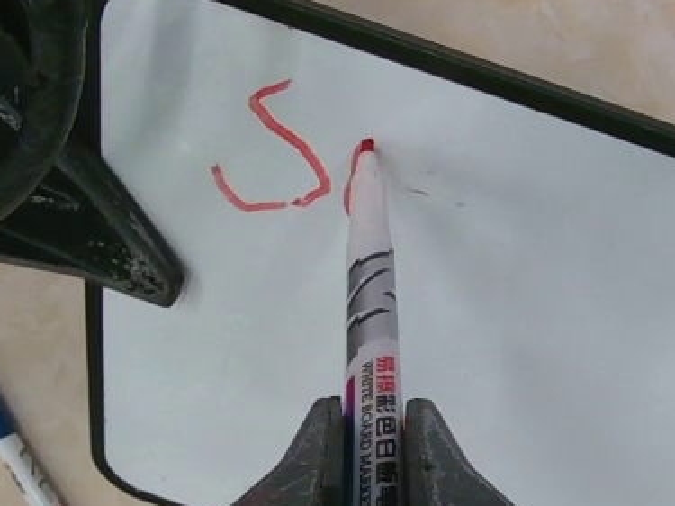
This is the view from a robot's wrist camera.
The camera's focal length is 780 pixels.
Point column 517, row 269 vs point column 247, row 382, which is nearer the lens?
point column 517, row 269
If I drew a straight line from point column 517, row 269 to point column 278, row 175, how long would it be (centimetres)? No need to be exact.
7cm
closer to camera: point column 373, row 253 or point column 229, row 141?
point column 373, row 253
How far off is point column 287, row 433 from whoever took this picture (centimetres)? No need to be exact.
26cm
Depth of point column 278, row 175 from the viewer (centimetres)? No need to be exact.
20cm
